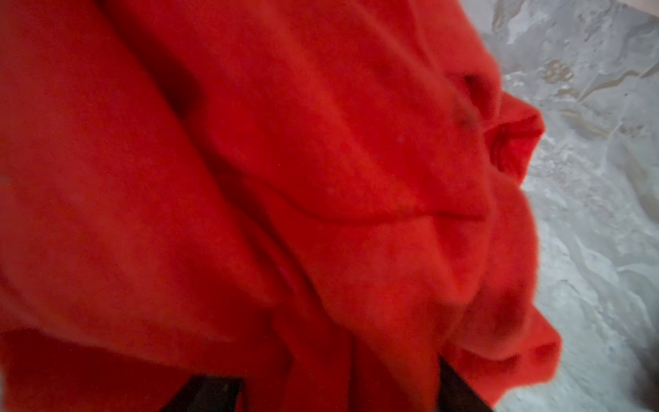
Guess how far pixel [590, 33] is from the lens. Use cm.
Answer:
15.2 cm
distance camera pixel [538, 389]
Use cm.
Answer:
11.5 cm
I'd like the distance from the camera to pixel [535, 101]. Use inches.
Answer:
5.5 in
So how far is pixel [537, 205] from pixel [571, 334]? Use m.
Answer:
0.065 m
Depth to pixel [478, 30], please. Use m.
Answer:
0.142 m
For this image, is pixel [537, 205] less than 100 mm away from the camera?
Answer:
No
